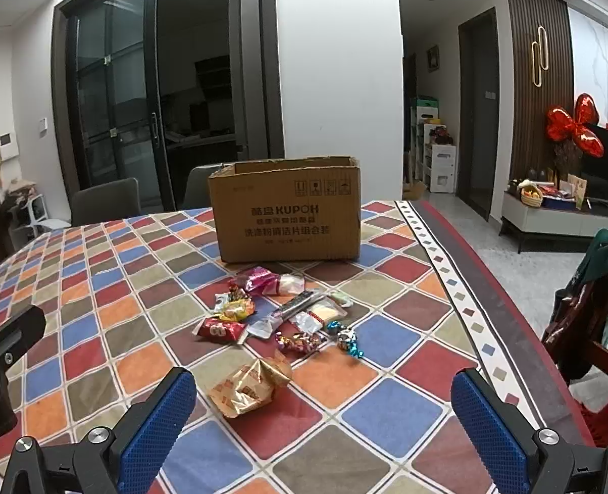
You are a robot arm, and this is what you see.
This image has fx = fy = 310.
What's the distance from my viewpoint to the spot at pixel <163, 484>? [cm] The spot at pixel <163, 484> is at a depth of 17.8 centimeters.
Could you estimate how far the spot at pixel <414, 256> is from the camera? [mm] The distance from the camera to the spot at pixel <414, 256> is 498 millimeters.
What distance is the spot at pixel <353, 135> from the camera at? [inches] Relative to the camera, the spot at pixel <353, 135> sits at a depth of 57.3 inches.
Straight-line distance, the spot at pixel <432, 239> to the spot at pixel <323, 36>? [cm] The straight-line distance between the spot at pixel <432, 239> and the spot at pixel <323, 36> is 122.6 centimeters.
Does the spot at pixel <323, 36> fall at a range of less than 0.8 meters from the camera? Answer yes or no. No
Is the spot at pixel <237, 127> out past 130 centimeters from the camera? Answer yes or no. Yes
